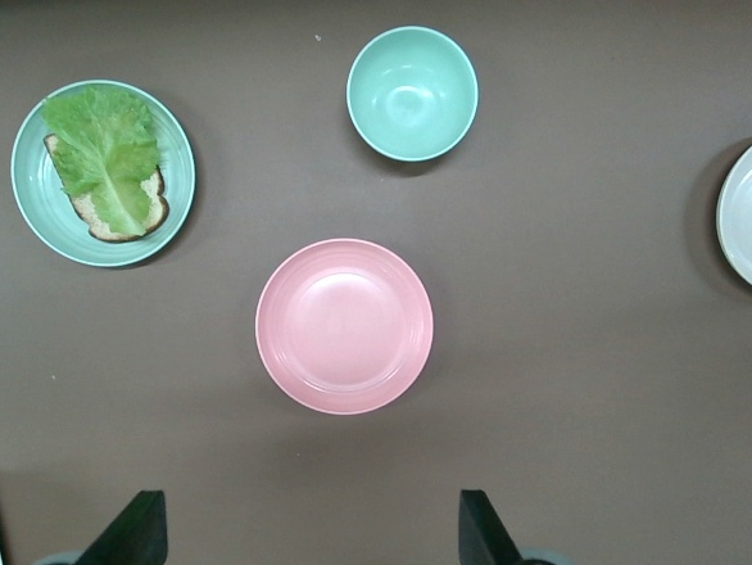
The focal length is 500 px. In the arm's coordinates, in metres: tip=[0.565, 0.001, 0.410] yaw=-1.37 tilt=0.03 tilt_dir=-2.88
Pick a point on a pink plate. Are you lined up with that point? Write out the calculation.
Pink plate: pixel (344, 326)
Going straight down, the gripper lands at: (336, 327)
Error right in the picture ≈ 0.009 m
Error up in the picture ≈ 0.000 m
Picture right, in the arm's axes = (cos(yaw), sin(yaw)) = (cos(-1.37), sin(-1.37)) = (0.199, -0.980)
Picture up, in the arm's axes = (-sin(yaw), cos(yaw)) = (0.980, 0.199)
Move = error right · picture right + error up · picture up = 0.009 · (0.199, -0.980) + 0.000 · (0.980, 0.199) = (0.002, -0.009) m
Goal = tip + move = (0.565, 0.001) + (0.002, -0.009) = (0.567, -0.008) m
Distance to move = √(0.002² + (-0.009)²) = 0.009 m
Lined up (within 0.02 m)? 0.009 < 0.02, so yes
